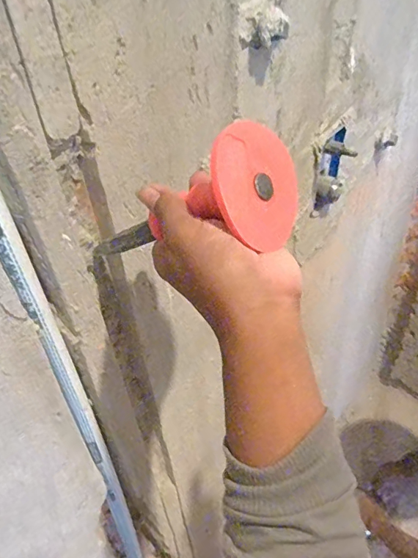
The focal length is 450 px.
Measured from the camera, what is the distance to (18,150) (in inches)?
11.59

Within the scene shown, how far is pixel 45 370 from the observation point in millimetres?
389

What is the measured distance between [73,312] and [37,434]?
0.123m

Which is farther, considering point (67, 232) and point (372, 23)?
point (372, 23)

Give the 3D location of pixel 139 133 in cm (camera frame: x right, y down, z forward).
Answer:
(-5.7, -12.0, 37.0)

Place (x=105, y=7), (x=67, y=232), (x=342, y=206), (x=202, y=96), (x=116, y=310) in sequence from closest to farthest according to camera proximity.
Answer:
1. (x=105, y=7)
2. (x=67, y=232)
3. (x=202, y=96)
4. (x=116, y=310)
5. (x=342, y=206)

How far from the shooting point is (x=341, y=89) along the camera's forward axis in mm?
614

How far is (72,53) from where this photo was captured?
299 mm

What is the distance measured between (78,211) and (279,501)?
26.1 cm

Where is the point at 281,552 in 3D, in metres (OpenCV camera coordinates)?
(0.039, 0.147, 0.240)

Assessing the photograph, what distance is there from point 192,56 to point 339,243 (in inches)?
21.07

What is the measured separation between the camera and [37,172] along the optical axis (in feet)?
1.021

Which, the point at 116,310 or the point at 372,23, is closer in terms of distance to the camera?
the point at 116,310

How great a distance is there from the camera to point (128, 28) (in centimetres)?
32.5

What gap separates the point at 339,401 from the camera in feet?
4.997

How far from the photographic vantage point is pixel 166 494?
2.185 feet

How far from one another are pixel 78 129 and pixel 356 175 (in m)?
0.566

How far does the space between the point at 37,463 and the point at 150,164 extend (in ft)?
0.983

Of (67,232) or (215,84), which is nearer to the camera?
(67,232)

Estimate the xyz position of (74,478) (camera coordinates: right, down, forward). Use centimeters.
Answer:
(-14.4, 21.3, 47.7)

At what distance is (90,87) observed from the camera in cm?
31.9

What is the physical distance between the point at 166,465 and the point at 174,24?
55.8cm

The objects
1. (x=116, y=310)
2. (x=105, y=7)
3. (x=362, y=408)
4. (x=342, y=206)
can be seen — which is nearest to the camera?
(x=105, y=7)
